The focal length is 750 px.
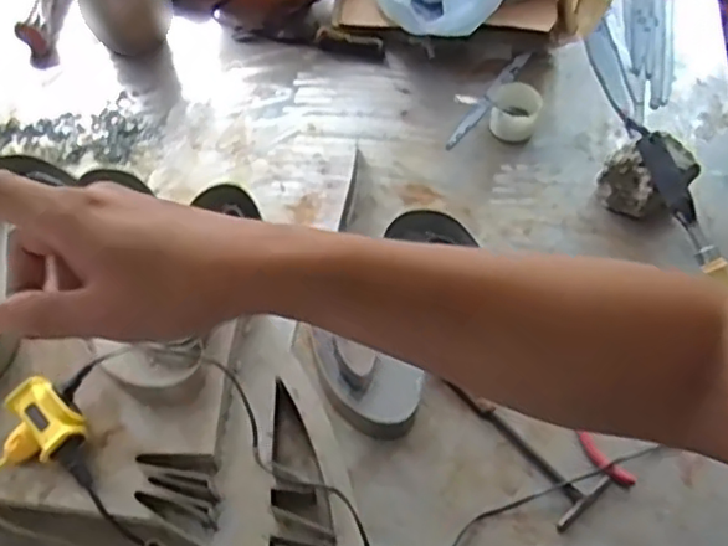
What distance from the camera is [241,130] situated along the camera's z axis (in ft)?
3.54

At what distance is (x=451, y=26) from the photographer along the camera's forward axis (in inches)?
41.92

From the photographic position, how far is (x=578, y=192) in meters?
1.05

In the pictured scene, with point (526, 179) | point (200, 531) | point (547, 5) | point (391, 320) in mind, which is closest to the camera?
point (391, 320)

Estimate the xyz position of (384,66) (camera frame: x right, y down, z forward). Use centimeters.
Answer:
(3.1, -31.6, 114.8)

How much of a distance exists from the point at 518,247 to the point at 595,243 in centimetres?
10.3

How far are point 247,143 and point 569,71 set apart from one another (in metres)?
0.49

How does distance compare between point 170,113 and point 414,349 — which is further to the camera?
point 170,113

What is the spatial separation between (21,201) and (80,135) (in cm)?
76.9

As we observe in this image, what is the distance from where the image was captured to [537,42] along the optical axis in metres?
1.13

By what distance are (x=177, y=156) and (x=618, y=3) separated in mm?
755

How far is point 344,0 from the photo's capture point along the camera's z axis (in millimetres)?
1216

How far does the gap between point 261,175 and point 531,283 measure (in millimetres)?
714

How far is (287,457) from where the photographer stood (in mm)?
823

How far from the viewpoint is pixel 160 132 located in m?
1.07

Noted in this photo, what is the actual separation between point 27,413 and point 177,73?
616 mm

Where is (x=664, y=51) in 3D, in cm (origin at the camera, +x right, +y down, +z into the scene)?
(47.4, -35.0, 118.7)

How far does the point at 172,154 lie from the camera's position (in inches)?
40.84

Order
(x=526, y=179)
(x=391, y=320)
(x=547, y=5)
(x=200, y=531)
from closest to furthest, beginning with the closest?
(x=391, y=320) → (x=200, y=531) → (x=526, y=179) → (x=547, y=5)

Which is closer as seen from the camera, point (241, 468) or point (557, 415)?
point (557, 415)

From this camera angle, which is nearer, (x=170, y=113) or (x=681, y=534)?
(x=681, y=534)

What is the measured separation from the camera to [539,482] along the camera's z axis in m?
0.81

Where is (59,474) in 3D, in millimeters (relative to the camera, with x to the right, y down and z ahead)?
(-330, 219, 814)
